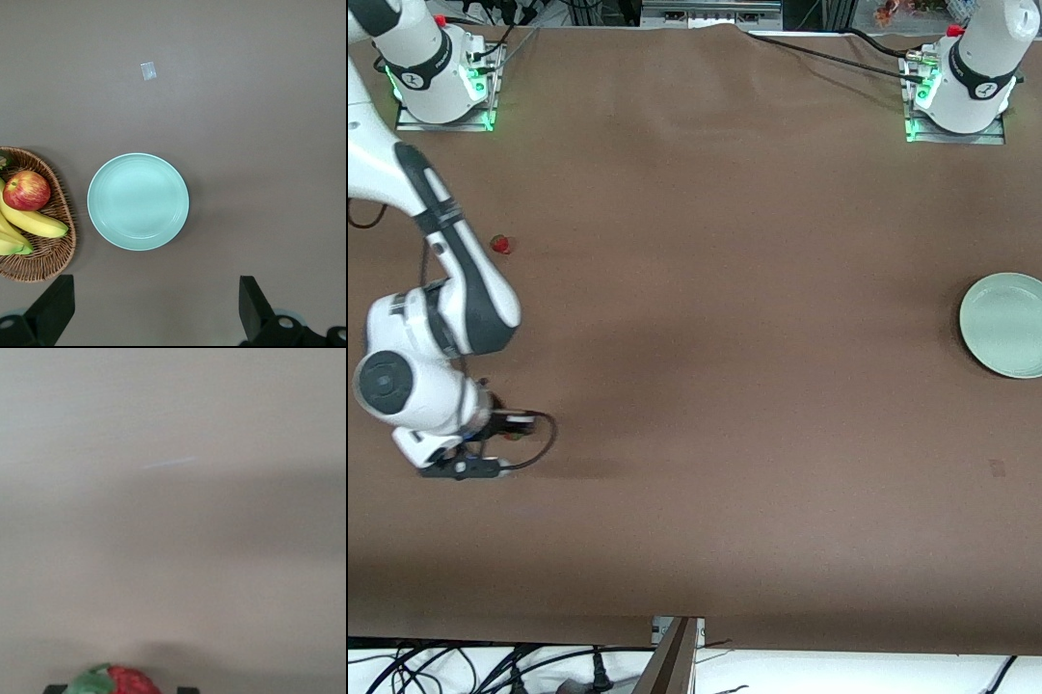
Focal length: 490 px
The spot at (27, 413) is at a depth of 16 cm.
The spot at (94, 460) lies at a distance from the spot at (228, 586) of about 6 cm.
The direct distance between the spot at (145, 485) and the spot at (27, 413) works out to 5 cm.
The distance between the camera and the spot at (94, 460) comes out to 16 cm.
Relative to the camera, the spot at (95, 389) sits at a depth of 16 cm.
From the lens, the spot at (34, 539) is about 17 cm away.
